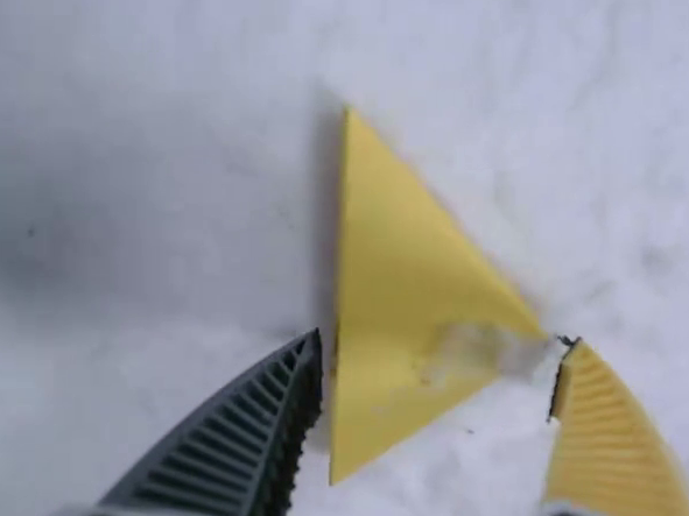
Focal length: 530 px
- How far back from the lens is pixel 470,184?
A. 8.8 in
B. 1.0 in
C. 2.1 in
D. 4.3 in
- D
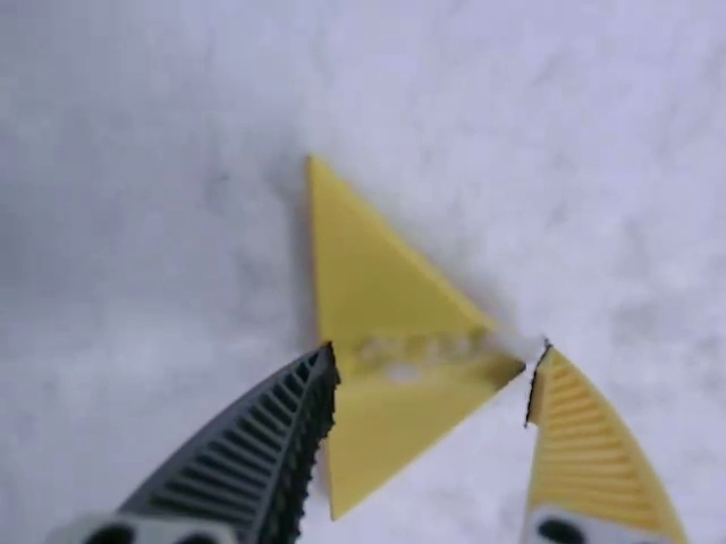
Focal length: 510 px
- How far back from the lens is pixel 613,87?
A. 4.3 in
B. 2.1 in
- A
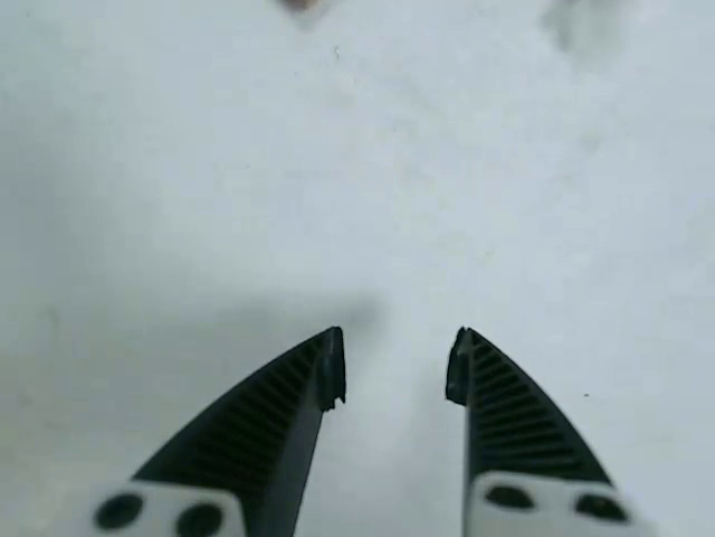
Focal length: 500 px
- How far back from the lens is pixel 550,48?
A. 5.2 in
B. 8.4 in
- A
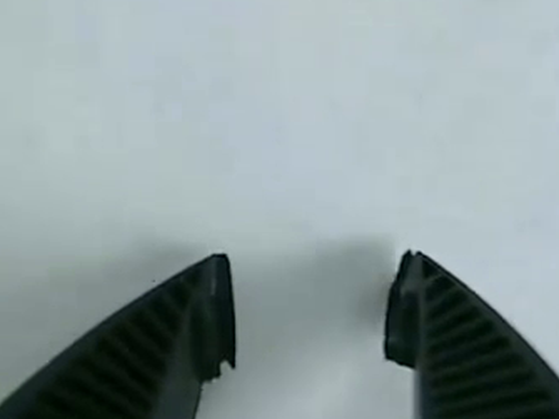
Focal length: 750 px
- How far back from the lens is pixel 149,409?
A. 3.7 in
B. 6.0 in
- A
